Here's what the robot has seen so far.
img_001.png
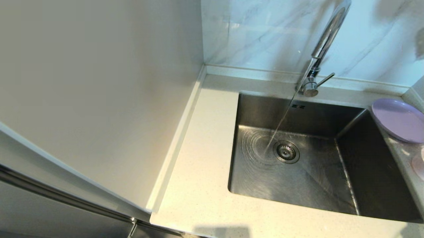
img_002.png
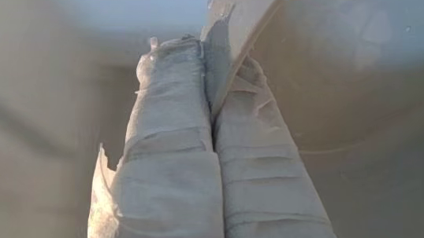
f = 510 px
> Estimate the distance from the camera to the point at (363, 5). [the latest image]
6 in.
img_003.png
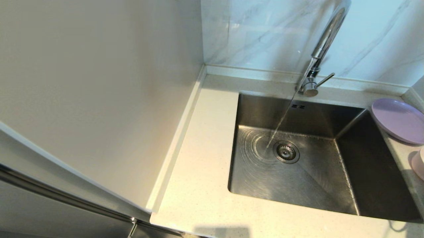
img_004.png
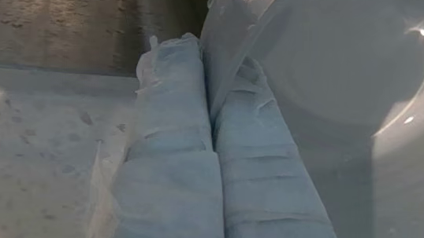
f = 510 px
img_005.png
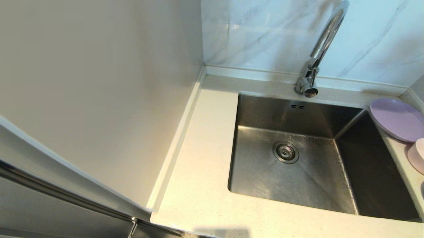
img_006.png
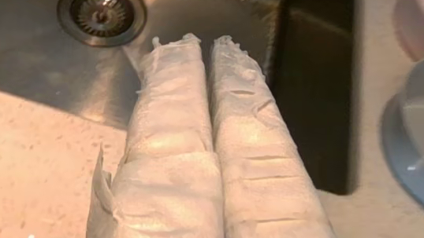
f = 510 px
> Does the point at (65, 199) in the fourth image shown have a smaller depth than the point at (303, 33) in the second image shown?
Nope.
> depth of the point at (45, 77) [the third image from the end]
7 in.
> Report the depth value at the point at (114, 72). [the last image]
25 in.
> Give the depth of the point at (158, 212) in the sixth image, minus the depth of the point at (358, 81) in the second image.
-4 in.
